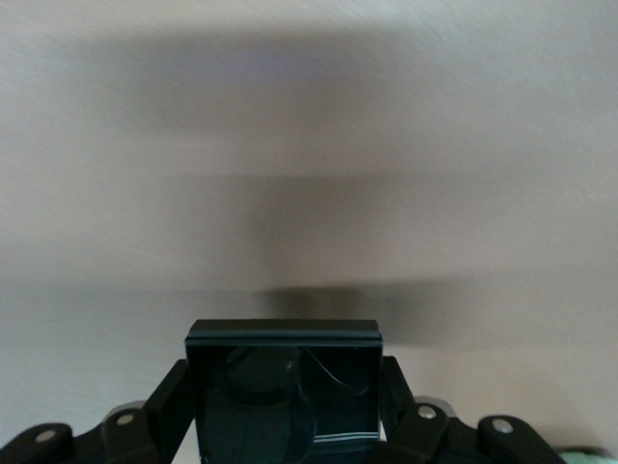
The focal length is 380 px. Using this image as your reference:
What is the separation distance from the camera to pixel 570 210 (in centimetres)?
14.1

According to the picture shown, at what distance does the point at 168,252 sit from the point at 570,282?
17.0 cm

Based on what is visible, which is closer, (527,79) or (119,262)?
(527,79)

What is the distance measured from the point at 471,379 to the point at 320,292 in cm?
8.8

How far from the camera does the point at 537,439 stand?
3.73 inches

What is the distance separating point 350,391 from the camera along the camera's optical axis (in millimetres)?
136

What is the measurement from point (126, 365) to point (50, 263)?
0.208 ft

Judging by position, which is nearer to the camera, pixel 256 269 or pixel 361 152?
pixel 361 152

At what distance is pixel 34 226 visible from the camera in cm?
15.8

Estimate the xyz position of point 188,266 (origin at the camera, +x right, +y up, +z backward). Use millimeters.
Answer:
(-53, -14, -162)

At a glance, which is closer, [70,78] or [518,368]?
[70,78]

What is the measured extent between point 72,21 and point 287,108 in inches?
3.01

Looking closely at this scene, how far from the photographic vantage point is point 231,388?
136mm

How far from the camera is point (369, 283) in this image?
161mm

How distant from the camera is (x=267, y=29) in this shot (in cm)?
12.1

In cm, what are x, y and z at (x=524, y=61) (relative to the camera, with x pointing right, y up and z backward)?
(7.0, 5.6, -12.1)

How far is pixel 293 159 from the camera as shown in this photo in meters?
0.14
